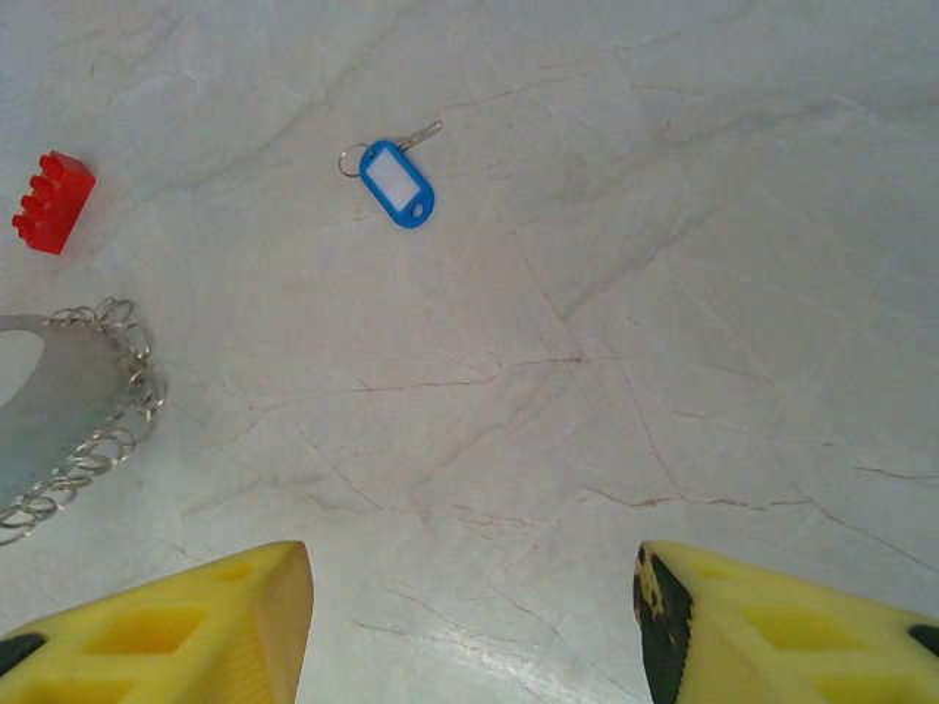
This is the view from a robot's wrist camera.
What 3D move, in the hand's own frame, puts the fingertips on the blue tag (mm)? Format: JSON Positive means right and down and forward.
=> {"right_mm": -32, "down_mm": -28, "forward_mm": 196}
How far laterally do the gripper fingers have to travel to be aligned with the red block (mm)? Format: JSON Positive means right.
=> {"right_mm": -284}
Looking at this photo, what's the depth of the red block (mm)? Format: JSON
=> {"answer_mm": 391}
